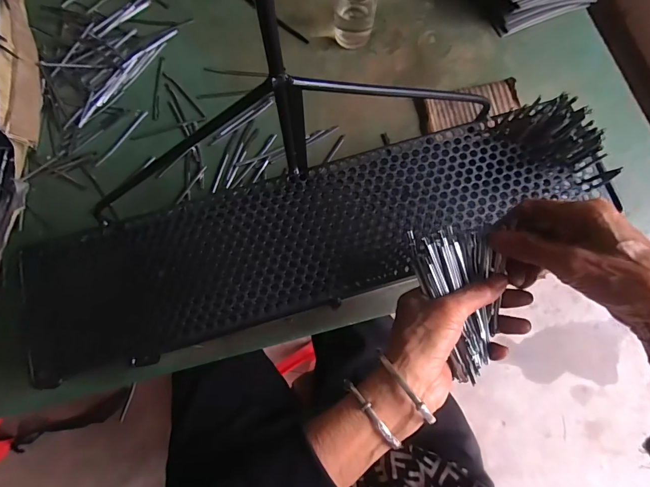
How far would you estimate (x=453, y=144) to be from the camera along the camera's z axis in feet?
1.30

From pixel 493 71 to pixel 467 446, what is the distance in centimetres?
48.5

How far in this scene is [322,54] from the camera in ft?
1.70

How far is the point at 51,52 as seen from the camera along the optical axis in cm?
50.9

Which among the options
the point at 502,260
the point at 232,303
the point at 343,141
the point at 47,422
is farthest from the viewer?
the point at 47,422

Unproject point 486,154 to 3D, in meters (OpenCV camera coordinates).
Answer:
(0.172, -0.095, 0.395)

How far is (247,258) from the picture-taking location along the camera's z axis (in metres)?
0.36

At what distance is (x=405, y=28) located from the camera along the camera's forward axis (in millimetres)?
535

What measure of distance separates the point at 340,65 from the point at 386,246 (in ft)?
0.96

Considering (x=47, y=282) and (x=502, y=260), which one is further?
(x=47, y=282)

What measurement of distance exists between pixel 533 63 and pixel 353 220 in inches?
14.54

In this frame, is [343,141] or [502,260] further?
[343,141]

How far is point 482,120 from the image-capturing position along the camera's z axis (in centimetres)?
40.1

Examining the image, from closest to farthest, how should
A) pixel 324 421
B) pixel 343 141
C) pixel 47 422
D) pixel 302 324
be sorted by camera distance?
pixel 324 421 → pixel 302 324 → pixel 343 141 → pixel 47 422

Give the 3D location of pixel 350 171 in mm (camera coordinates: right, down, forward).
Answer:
(26, -76, 388)

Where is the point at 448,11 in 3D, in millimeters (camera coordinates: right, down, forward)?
(179, -338, 536)

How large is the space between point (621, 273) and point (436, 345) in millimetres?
127

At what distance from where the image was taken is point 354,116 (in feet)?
1.62

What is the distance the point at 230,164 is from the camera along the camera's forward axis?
1.591ft

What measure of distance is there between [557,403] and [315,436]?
3.287ft

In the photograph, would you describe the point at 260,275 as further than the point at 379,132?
No

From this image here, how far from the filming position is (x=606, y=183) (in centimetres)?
38.3

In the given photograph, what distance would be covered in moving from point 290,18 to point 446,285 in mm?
442
